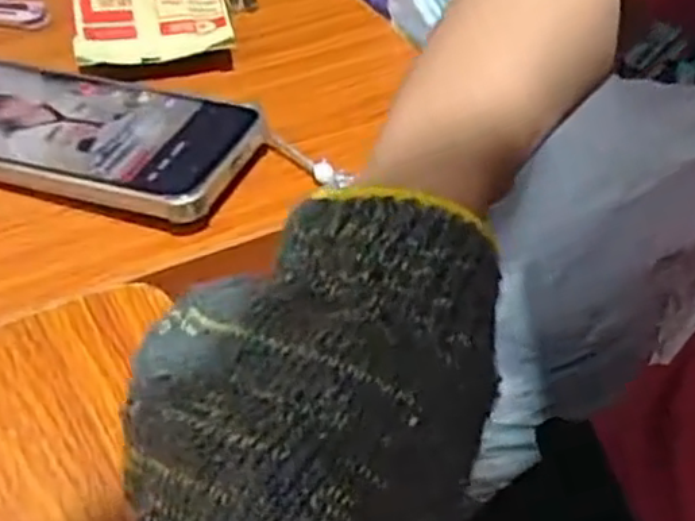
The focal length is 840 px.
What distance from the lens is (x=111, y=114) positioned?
409 millimetres

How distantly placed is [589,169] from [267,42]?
7.89 inches

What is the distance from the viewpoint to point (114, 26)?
0.467m

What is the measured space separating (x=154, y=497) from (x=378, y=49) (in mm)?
368

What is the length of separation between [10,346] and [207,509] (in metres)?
0.184

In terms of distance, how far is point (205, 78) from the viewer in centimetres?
46.5

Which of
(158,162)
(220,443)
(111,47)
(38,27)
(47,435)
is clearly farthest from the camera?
(38,27)

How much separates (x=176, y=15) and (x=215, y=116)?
0.103 meters

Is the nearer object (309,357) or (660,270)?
(309,357)

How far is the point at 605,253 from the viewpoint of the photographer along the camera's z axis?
457 millimetres

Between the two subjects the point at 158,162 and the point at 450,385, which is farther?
the point at 158,162

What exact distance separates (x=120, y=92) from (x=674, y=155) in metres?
0.267

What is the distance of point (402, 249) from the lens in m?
0.205

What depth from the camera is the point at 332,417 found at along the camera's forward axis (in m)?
0.170

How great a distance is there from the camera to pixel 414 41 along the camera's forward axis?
1.660 feet

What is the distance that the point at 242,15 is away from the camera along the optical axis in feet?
1.707

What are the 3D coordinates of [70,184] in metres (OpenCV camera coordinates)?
(-0.119, -0.031, 0.373)

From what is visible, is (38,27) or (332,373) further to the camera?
(38,27)

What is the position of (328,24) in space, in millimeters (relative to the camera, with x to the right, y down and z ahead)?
(-11, -136, 514)

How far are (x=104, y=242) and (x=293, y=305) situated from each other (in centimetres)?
19.6

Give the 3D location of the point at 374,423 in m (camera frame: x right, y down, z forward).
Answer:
(0.006, 0.034, 0.172)

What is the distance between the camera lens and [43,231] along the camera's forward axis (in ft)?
1.215

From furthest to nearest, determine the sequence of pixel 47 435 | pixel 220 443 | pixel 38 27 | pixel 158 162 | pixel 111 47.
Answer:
pixel 38 27 > pixel 111 47 > pixel 158 162 > pixel 47 435 > pixel 220 443
